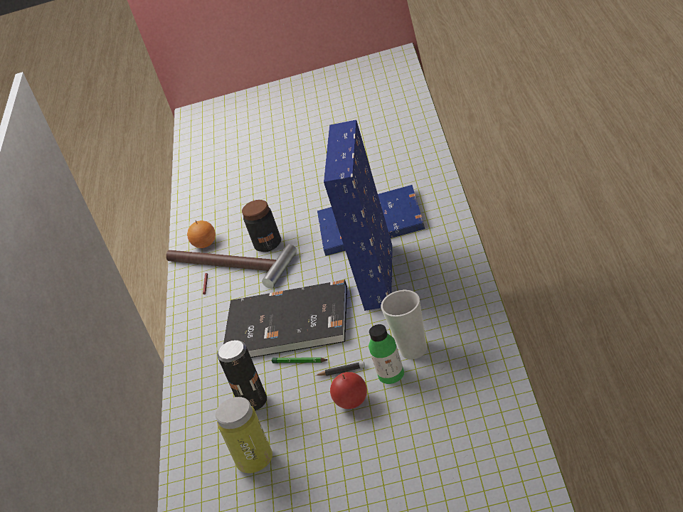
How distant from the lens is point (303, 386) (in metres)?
2.017

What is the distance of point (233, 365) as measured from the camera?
1.924 meters

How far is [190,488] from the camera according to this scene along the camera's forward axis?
6.206 feet

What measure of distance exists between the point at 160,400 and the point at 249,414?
1.629 meters

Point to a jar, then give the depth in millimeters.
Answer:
[261,225], 2324 millimeters

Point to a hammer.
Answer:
(240, 262)

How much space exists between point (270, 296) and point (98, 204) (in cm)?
248.6

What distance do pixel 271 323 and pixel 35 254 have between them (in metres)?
0.774

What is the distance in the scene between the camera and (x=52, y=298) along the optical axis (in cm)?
267.0

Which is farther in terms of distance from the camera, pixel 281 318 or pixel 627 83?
pixel 627 83

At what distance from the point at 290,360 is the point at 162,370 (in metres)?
1.523

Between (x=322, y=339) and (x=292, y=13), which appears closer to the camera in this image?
(x=322, y=339)

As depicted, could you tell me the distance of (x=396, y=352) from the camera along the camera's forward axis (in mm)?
1941

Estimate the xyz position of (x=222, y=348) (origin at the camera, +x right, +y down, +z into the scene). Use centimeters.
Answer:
(-20.7, 16.2, 194.5)

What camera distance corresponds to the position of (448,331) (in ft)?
6.673

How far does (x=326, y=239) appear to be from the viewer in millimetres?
2324

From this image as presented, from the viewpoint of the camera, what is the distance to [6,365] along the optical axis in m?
2.284

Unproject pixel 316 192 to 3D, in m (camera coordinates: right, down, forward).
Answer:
(-0.057, -0.143, 2.502)

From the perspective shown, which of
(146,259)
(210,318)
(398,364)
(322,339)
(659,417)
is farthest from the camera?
(146,259)
